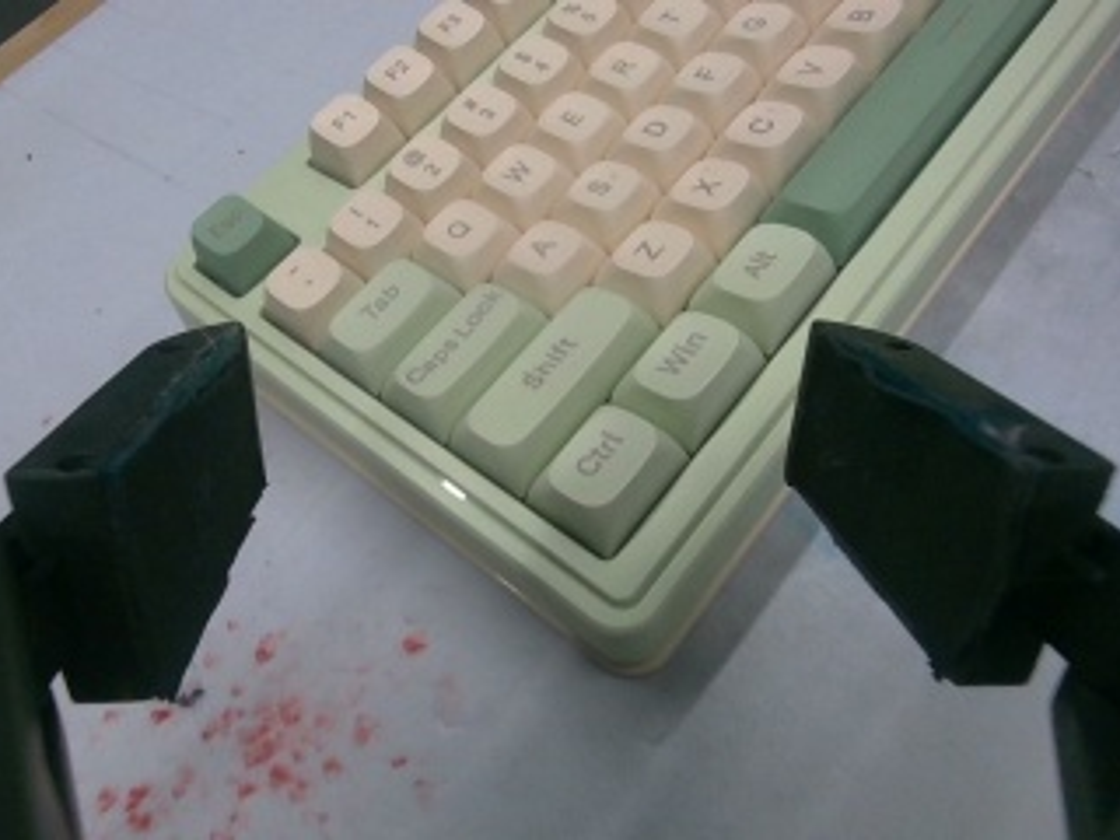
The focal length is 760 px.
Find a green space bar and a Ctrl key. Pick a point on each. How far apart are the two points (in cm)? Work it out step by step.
Green space bar: at (834, 201), depth ~ 13.8 cm
Ctrl key: at (596, 491), depth ~ 12.1 cm
Difference in the image plane ~ 6.9 cm
Depth difference = 13.8 - 12.1 = 1.7 cm
Total distance = sqrt(difference in the image plane**2 + depth difference**2) = sqrt(6.9**2 + 1.7**2) = 7.1 cm
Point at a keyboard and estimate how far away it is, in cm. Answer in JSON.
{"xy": [607, 183], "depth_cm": 15.4}
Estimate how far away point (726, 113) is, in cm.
16.0
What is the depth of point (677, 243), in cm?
14.1
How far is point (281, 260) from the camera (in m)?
0.173
